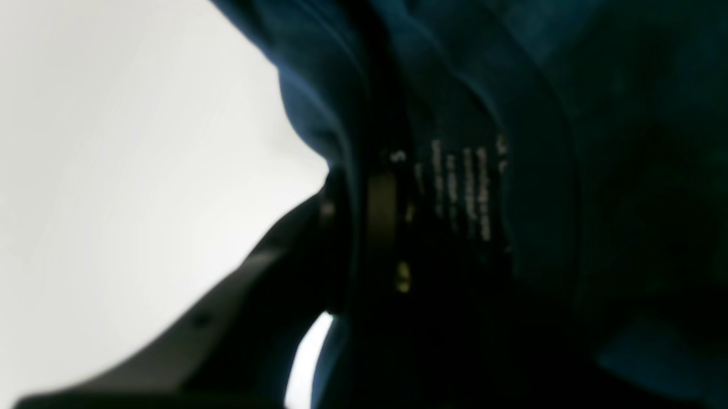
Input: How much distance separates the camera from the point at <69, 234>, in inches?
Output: I'd estimate 5.7 in.
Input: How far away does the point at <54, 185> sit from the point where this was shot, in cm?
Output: That's 14.2 cm.
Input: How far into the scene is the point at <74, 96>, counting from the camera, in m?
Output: About 0.135 m.
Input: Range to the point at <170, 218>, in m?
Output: Around 0.136 m.
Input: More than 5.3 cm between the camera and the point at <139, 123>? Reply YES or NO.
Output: YES.
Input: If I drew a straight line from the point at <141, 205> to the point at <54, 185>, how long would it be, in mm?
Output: Somewhere around 40 mm.
